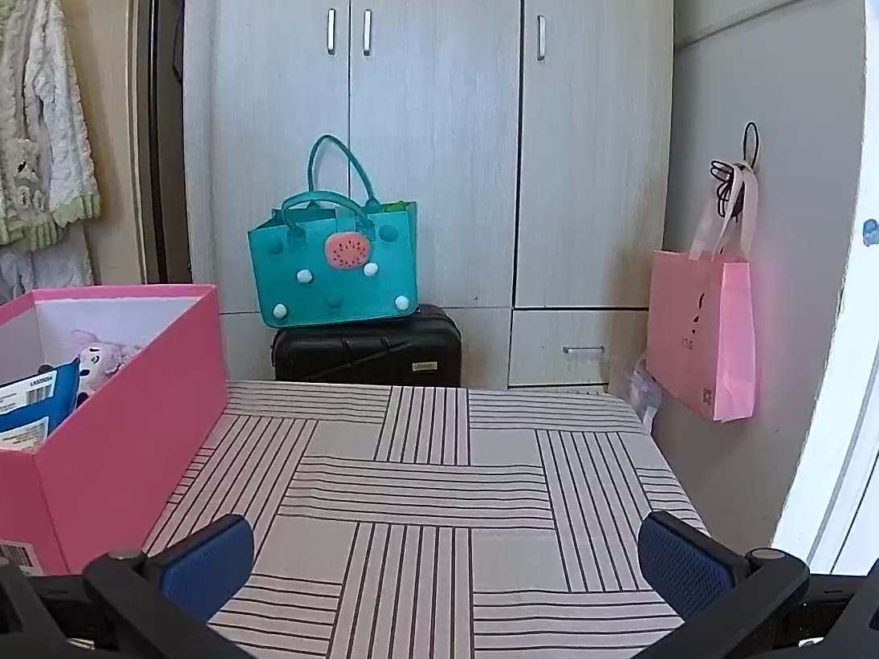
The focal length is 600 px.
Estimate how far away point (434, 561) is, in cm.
34.1
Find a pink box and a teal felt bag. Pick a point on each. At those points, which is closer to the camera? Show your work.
Pink box: pixel (91, 493), depth ≈ 26.8 cm
Teal felt bag: pixel (323, 264), depth ≈ 105.0 cm
Depths: 26.8 < 105.0
Answer: pink box
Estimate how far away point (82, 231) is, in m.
1.197
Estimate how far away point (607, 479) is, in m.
0.427
